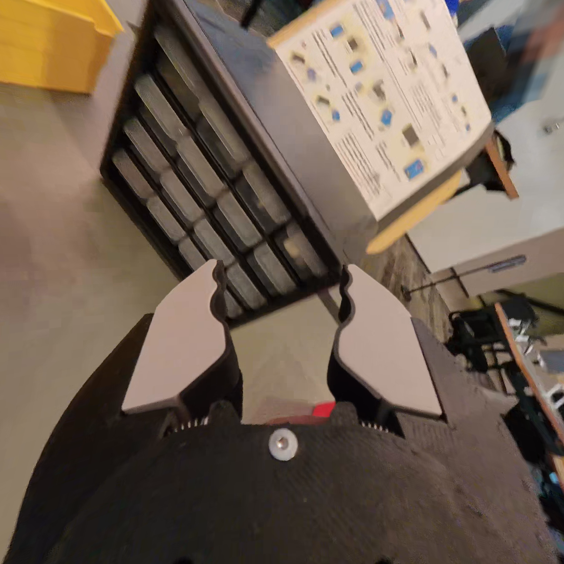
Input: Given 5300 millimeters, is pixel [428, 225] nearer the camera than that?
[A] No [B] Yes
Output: B
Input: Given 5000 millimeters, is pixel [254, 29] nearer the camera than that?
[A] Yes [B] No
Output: A
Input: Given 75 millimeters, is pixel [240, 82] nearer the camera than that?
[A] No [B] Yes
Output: A
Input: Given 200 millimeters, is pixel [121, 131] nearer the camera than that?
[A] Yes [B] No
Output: B
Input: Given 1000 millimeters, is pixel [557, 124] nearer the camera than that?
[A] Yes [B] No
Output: B
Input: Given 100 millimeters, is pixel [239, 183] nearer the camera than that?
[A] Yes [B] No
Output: B
